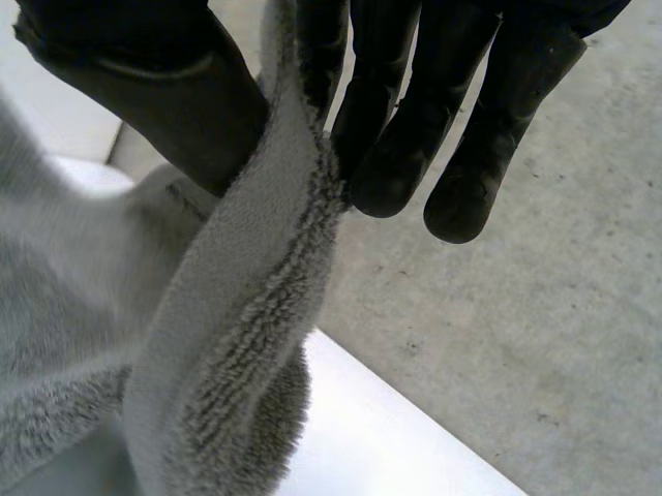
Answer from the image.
Between the surface at (x=641, y=338) and the surface at (x=399, y=407), the one that lies farther from the camera is the surface at (x=399, y=407).
Between the surface at (x=525, y=309) and the surface at (x=132, y=174), the one that lies farther from the camera is the surface at (x=132, y=174).
In the real scene, the surface at (x=624, y=22) and the surface at (x=525, y=309) are separated by 396 mm, point to point.
The image puts the surface at (x=637, y=283) at a depth of 520 mm.
